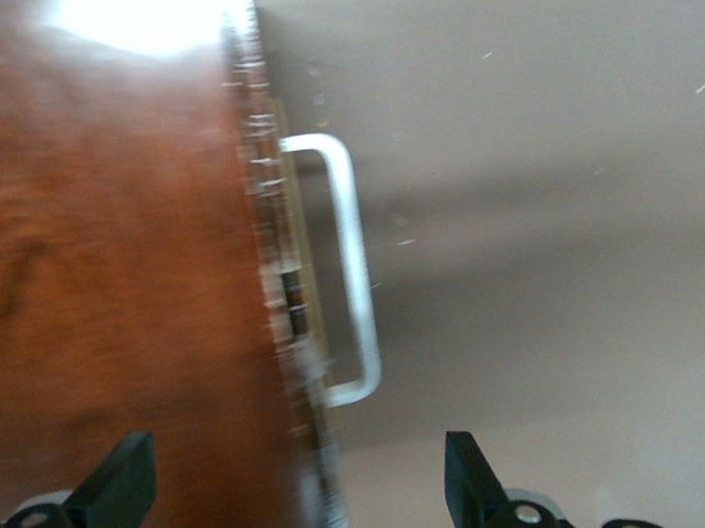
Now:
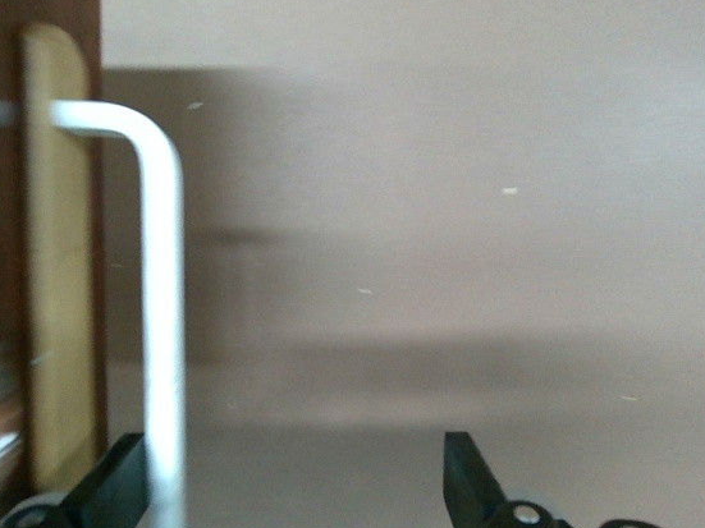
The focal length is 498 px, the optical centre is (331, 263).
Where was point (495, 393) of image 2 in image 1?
[675, 225]
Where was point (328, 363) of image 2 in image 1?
[570, 220]
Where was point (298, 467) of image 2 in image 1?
[550, 287]
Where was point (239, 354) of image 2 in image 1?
[514, 221]
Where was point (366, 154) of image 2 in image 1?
[600, 74]
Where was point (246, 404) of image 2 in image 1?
[518, 253]
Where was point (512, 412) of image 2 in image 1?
[685, 236]
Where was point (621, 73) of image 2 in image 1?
out of view
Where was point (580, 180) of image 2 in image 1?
out of view
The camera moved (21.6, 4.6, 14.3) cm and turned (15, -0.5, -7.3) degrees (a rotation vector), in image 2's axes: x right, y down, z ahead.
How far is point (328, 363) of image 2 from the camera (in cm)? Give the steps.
Same point in image 1: (570, 220)
Lens distortion: small
Corrected for the turn = (570, 220) rotated by (-15, 0.5, 7.3) degrees = (575, 383)
Disparity in x = 575 - 328 = 247 px
Pixels from centre = 575 - 331 = 244 px
Depth = (focal length * move right - pixels from centre * move ahead) / disparity = (498 * 21.6 - 244 * 14.3) / 247 = (10756.8 - 3489.2) / 247 = 7267.6 / 247 = 29.4 cm
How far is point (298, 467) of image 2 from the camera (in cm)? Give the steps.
Same point in image 1: (550, 287)
Lens distortion: small
Corrected for the turn = (550, 287) rotated by (-15, 0.5, 7.3) degrees = (554, 453)
Disparity in x = 554 - 298 = 256 px
Pixels from centre = 554 - 331 = 223 px
Depth = (focal length * move right - pixels from centre * move ahead) / disparity = (498 * 21.6 - 223 * 14.3) / 256 = (10756.8 - 3188.9) / 256 = 7567.9 / 256 = 29.6 cm
